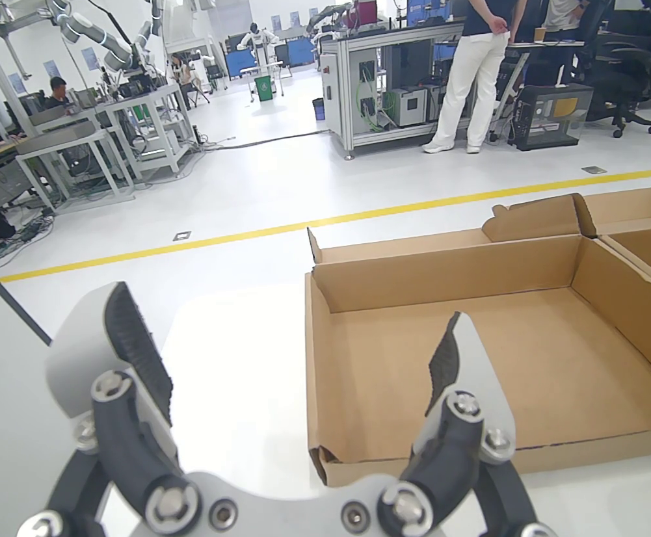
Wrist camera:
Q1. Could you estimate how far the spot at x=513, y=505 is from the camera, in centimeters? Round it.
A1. 7 cm

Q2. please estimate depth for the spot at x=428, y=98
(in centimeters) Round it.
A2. 286 cm

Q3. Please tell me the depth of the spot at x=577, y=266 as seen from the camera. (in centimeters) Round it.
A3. 38 cm

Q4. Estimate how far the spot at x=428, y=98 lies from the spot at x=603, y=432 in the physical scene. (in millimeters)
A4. 3121 mm

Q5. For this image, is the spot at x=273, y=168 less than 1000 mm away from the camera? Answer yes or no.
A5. no

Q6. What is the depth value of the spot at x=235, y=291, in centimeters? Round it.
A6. 46 cm

